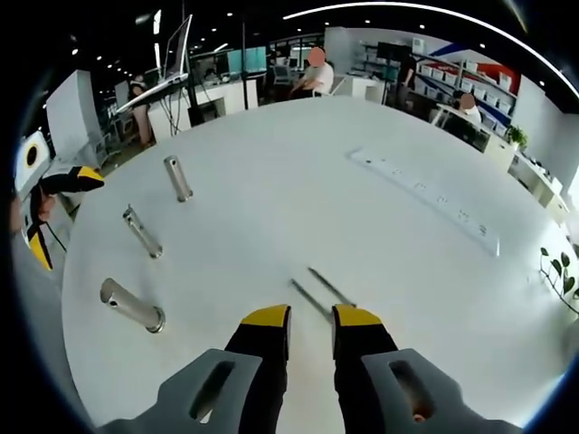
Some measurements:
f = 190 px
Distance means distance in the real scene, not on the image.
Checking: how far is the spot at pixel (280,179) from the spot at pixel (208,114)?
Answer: That's roughly 101.1in.
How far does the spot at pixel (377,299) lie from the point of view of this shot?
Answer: Depth: 5.6in.
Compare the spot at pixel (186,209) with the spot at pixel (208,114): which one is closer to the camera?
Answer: Pretty sure it's the spot at pixel (186,209).
